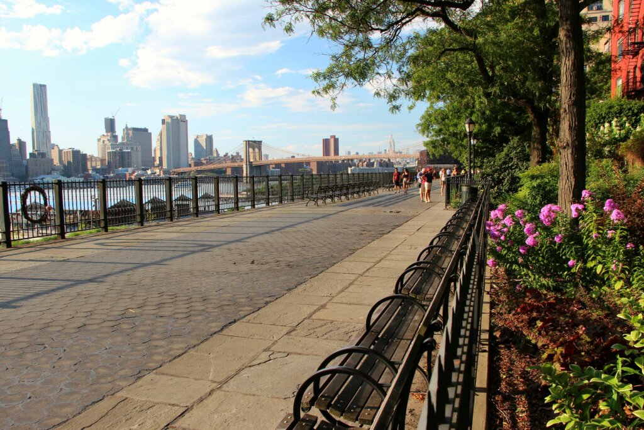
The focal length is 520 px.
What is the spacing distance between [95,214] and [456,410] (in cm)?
1381

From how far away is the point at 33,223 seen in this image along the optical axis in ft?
40.3

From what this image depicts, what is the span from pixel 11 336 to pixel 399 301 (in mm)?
3712

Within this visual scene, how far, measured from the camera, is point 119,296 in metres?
6.61

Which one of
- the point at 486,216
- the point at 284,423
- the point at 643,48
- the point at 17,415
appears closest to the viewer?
the point at 284,423

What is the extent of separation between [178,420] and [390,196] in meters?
28.2

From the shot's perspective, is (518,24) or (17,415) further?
(518,24)

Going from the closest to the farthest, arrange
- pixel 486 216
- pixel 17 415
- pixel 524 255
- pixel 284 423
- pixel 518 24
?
pixel 284 423, pixel 17 415, pixel 524 255, pixel 486 216, pixel 518 24

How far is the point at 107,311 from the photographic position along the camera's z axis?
587cm

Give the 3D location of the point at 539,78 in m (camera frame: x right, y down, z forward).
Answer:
(7.89, -4.95, 18.83)

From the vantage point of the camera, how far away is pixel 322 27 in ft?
41.5

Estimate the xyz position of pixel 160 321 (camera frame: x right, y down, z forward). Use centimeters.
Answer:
(-171, 112, 547)

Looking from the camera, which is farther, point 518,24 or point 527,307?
point 518,24

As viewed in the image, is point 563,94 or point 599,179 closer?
point 563,94

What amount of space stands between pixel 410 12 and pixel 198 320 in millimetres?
10781

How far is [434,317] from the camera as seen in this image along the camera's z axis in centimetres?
257

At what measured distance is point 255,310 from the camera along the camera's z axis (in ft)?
19.3

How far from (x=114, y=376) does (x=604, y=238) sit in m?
4.64

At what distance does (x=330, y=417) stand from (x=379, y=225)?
41.0ft

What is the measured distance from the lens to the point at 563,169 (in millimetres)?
7504

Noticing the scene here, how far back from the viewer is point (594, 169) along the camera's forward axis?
13.0 m

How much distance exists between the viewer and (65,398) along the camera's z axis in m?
3.62

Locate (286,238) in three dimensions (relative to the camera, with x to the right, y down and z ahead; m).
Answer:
(-0.85, 0.56, 12.38)
